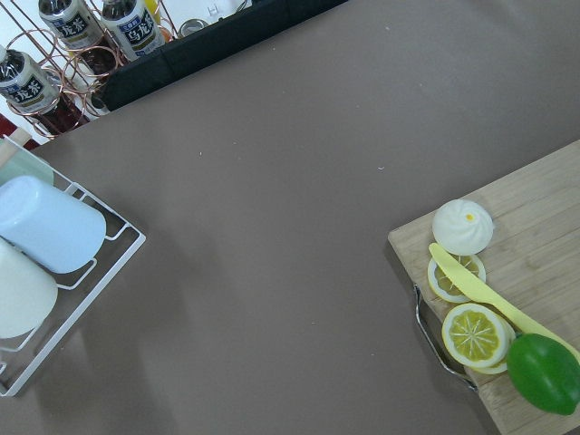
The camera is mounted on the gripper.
- the surface at x=329, y=327 depth (from camera) (cm): 45.2
- farther from viewpoint the surface at x=383, y=283 vs the surface at x=171, y=197: surface at x=171, y=197
- the surface at x=359, y=135 distance from viewpoint (cm): 53.3
- camera-to-surface at x=97, y=37 distance (cm): 62.7
- deeper object, the surface at x=92, y=49 vs the surface at x=142, y=353: surface at x=92, y=49
